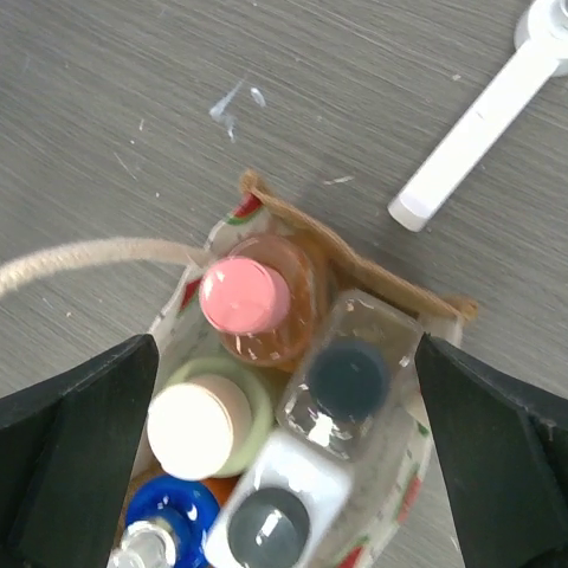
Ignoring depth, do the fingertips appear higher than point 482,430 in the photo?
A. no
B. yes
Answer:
B
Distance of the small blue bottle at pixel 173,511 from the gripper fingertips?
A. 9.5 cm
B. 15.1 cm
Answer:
B
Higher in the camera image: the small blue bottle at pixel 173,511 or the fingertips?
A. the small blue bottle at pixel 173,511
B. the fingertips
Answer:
B
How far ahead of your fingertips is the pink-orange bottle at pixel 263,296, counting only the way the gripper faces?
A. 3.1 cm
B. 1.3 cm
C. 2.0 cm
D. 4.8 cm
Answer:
A
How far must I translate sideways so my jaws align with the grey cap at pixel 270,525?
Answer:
Left: 0.7 cm
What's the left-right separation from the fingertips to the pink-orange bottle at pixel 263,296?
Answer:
Left: 0.9 cm
